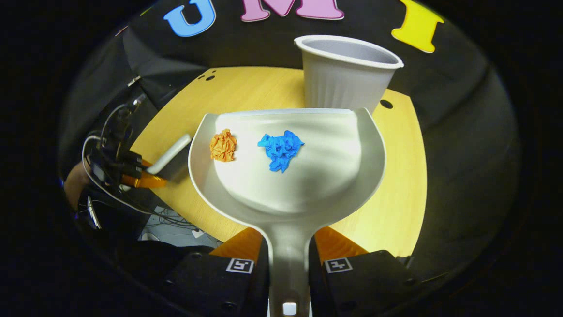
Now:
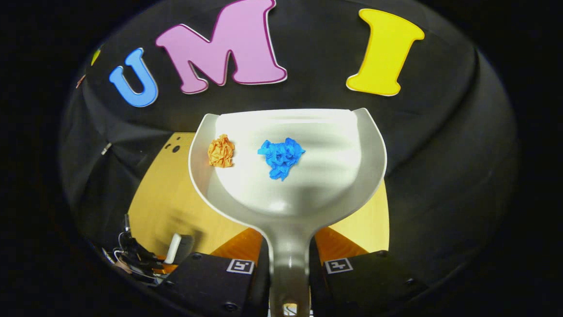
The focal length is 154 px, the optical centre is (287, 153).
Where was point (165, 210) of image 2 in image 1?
[181, 134]
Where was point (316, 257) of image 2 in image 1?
on the gripper
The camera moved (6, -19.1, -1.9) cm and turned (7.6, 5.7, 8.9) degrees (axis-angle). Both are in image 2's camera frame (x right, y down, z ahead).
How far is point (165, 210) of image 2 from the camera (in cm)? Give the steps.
Match in image 1: (181, 134)
Lens distortion: too large to triangulate
Depth ~ 38.4 cm
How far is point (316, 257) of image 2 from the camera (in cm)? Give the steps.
Match in image 1: it moves with the camera, so can't triangulate
Depth ~ 7.4 cm
